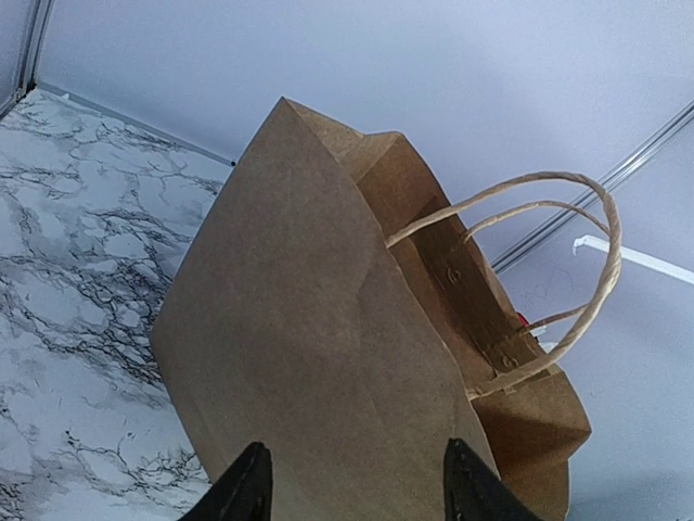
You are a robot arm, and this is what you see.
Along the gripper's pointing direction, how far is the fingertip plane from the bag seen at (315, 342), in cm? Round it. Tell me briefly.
8 cm forward.
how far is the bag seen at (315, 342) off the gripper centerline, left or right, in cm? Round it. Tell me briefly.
Roughly 2 cm to the left.
